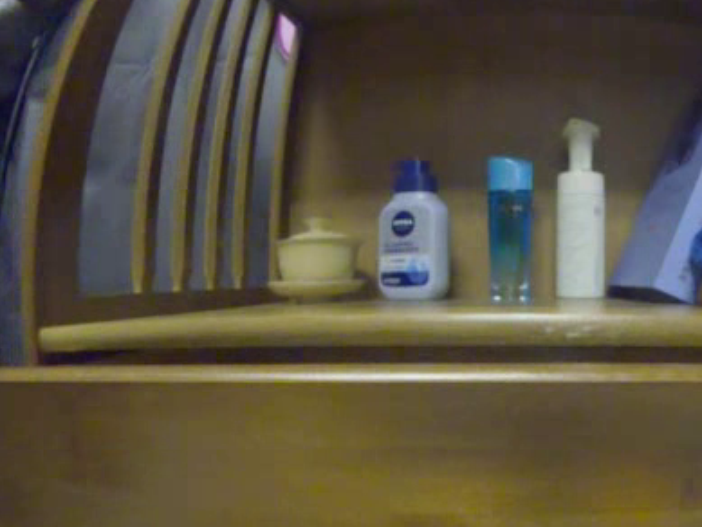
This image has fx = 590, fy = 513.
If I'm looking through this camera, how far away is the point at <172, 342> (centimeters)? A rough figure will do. 26 centimeters
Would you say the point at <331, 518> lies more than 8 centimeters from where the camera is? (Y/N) Y
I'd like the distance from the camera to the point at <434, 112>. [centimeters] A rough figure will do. 60 centimeters
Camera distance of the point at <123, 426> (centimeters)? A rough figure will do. 16 centimeters
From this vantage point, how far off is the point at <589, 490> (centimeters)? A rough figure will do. 12 centimeters
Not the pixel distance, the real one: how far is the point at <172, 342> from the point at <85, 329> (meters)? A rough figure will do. 0.07 meters
